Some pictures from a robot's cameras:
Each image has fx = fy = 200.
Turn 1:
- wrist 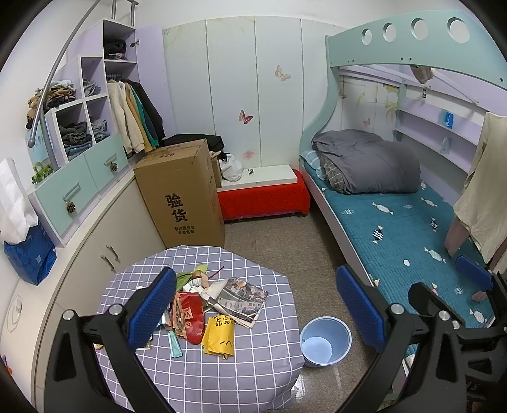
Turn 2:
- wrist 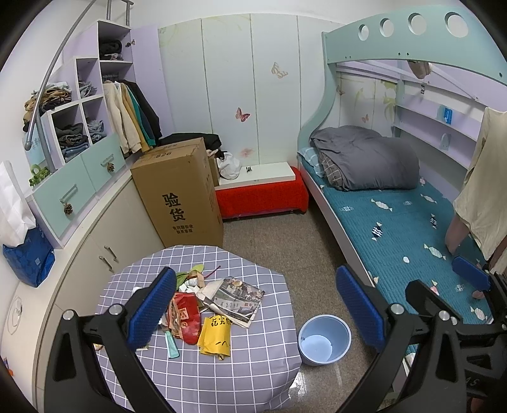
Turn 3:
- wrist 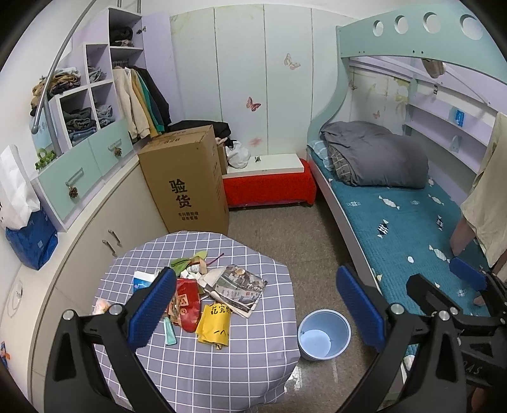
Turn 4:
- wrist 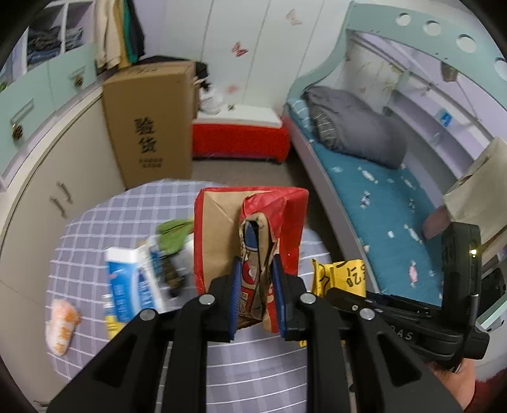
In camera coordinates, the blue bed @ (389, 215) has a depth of 953 millimeters.
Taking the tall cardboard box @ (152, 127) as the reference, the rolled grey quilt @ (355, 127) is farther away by 282 millimeters.
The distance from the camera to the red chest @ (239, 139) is 1393 millimeters.
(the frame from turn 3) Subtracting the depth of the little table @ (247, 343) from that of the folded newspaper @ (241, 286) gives 94 millimeters.
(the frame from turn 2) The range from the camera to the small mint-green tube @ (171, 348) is 346 millimeters.
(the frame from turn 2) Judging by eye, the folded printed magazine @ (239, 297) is 440 millimeters from the camera.
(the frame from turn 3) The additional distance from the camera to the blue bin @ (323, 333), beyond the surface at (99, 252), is 209 millimeters.
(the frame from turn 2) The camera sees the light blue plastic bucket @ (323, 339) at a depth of 883 millimeters.
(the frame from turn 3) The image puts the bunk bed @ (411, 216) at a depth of 966 millimeters.
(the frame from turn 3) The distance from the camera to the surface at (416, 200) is 1078 millimeters.
